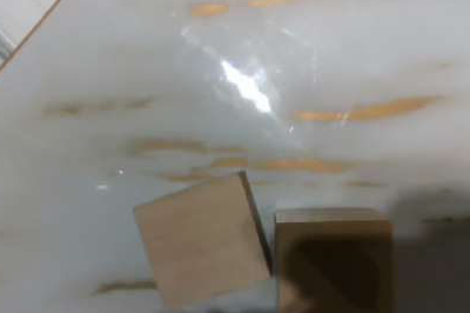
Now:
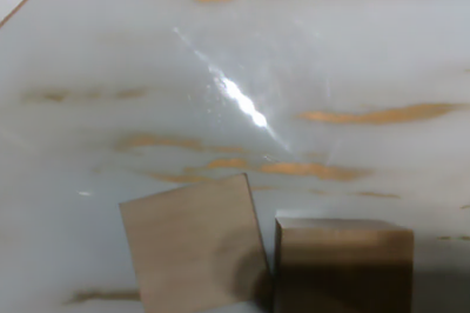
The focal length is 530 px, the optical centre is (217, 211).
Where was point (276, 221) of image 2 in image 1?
[274, 214]
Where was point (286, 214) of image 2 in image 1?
[285, 205]
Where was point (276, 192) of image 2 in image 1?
[274, 186]
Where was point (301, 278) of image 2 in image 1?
[295, 264]
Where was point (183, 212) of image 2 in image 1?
[190, 212]
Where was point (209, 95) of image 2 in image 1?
[210, 102]
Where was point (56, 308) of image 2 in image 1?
[85, 298]
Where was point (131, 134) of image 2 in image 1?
[141, 140]
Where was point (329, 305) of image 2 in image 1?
[321, 287]
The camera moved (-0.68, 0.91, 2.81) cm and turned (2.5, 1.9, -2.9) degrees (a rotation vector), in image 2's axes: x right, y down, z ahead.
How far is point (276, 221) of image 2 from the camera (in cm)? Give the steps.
Same point in image 1: (274, 214)
Lens distortion: small
Without the rotation = (274, 214) rotated by (-2.5, -1.9, 2.9) degrees = (256, 240)
Parallax in x = 256 − 276 = -20 px
Pixels from centre = 256 − 217 = 39 px
Depth = (focal length × move right − pixels from centre × move ahead) ÷ parallax = (530 × (-0.68) − 39 × 2.81) ÷ (-20) = (-360.4 − 109.59) ÷ (-20) = -469.99 ÷ (-20) = 23.5 cm
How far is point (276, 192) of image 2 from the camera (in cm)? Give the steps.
Same point in image 1: (274, 186)
Lens distortion: small
Without the rotation = (274, 186) rotated by (-2.5, -1.9, 2.9) degrees = (257, 212)
Parallax in y = 212 − 192 = 20 px
Pixels from centre = 212 − 211 = 1 px
Depth = (focal length × move down − pixels from centre × move ahead) ÷ parallax = (530 × 0.91 − 1 × 2.81) ÷ 20 = (482.3 − 2.81) ÷ 20 = 479.49 ÷ 20 = 24.0 cm
